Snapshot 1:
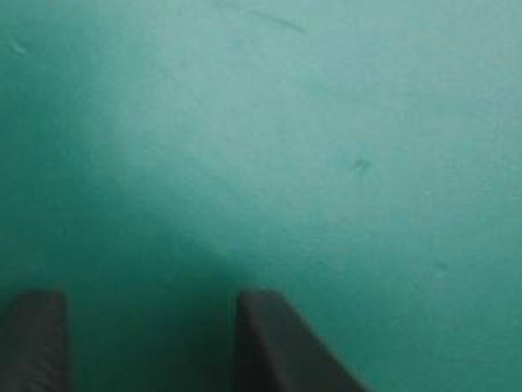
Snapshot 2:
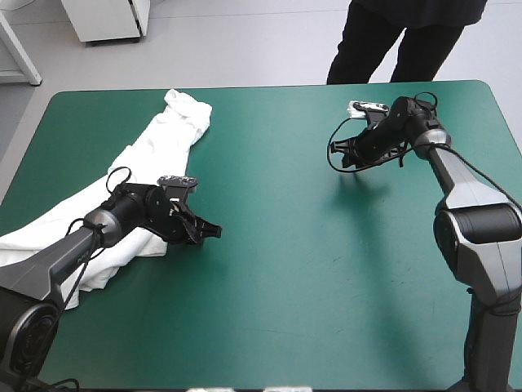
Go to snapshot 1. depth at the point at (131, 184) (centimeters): 12.2
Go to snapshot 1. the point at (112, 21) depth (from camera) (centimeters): 11.7
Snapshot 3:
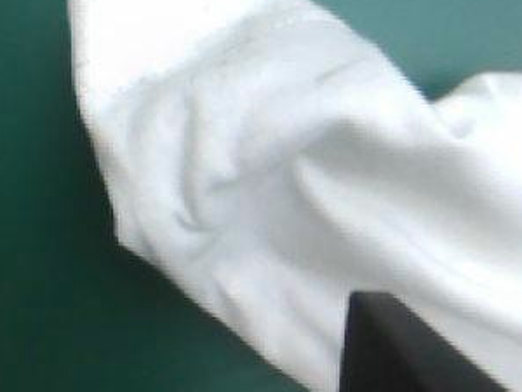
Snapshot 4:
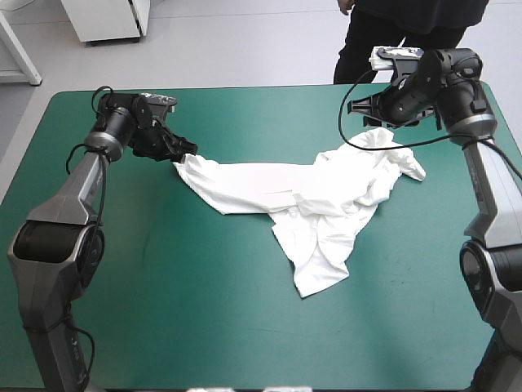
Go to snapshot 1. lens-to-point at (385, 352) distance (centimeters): 13.7
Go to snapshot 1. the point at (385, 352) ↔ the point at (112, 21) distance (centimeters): 6.5
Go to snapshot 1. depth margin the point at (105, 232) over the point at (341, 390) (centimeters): 2.9
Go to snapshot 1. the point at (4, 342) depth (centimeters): 9.8
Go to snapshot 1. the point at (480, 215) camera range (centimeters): 13.8
